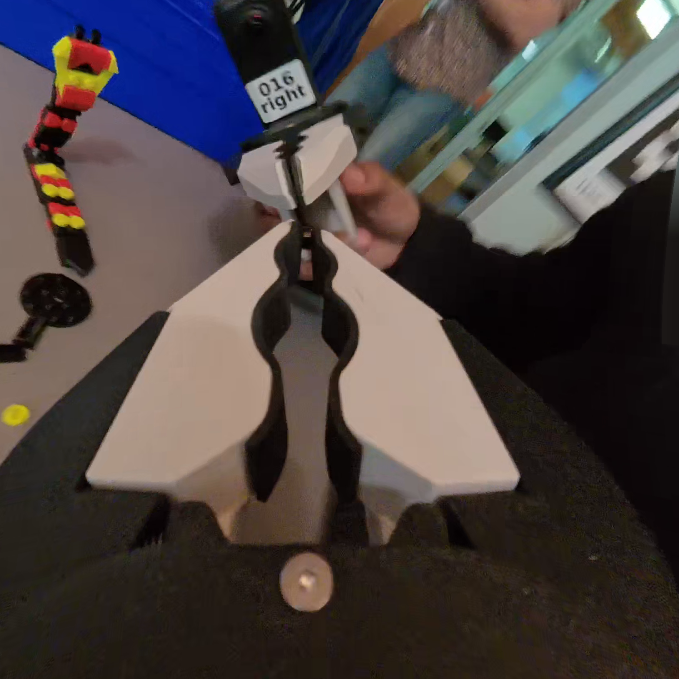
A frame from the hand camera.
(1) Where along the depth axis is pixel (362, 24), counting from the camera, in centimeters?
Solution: 184.6
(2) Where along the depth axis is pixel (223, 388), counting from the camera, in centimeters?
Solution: 8.0
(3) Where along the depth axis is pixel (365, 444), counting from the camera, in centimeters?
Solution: 7.3
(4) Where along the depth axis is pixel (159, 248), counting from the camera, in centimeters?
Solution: 28.9
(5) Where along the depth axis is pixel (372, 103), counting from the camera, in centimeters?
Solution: 153.0
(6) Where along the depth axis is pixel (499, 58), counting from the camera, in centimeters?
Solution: 134.0
